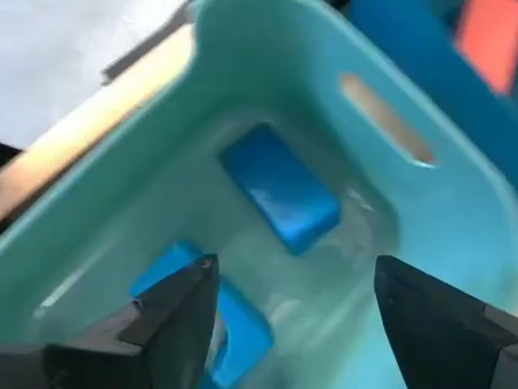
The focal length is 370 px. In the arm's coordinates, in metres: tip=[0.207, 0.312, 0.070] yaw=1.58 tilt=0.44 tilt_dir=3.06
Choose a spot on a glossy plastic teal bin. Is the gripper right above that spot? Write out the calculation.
Glossy plastic teal bin: pixel (440, 172)
Going straight down, the gripper lands at: (284, 261)
Gap right in the picture ≈ 0.054 m
Gap up in the picture ≈ 0.035 m
Picture right, in the arm's axes = (cos(yaw), sin(yaw)) = (cos(1.58), sin(1.58)) = (-0.009, 1.000)
Picture up, in the arm's axes = (-sin(yaw), cos(yaw)) = (-1.000, -0.009)
Move = gap right × picture right + gap up × picture up = 0.054 × (-0.009, 1.000) + 0.035 × (-1.000, -0.009) = (-0.035, 0.054) m
Target = tip + move = (0.207, 0.312) + (-0.035, 0.054) = (0.172, 0.366) m
Length of the move = √((-0.035)² + 0.054²) = 0.064 m
Lined up (within 0.02 m)? 0.064 ≥ 0.02, so no
